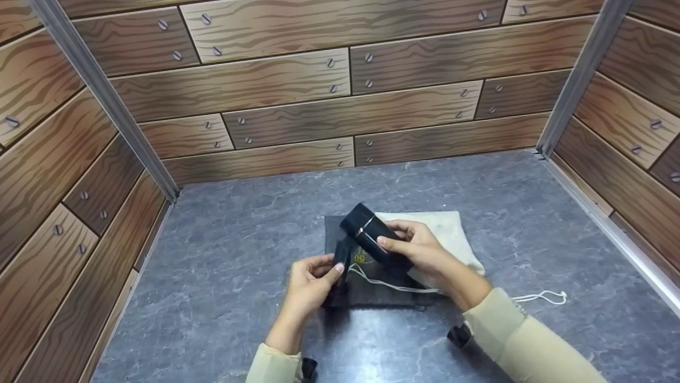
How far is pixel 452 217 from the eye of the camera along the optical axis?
2.205ft

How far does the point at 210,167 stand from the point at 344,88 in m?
0.478

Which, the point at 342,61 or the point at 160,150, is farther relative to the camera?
the point at 160,150

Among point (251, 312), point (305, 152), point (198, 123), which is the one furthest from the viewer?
point (305, 152)

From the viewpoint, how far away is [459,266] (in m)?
0.471

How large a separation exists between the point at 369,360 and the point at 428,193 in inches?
17.67

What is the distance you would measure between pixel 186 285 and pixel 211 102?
46.0 centimetres

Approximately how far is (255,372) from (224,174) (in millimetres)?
626

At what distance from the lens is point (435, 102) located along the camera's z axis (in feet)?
2.613

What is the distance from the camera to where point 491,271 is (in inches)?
24.54

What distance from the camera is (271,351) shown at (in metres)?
0.424

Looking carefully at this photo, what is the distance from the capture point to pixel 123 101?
2.396 ft

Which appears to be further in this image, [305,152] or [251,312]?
[305,152]

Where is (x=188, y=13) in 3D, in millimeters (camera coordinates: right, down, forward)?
(-297, -365, 612)

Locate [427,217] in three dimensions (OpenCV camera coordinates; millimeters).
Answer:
(226, 75, 662)

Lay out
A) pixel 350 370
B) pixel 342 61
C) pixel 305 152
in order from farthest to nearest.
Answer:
1. pixel 305 152
2. pixel 342 61
3. pixel 350 370

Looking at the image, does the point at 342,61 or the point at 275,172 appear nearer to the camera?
the point at 342,61

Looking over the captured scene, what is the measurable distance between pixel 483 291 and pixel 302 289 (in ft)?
0.944

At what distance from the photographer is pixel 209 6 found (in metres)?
0.609

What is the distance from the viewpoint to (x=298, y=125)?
32.25 inches

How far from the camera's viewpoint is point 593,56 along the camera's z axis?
0.713 metres

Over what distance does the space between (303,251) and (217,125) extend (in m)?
0.421

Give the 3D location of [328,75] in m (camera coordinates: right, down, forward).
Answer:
(-0.002, -0.276, 0.725)
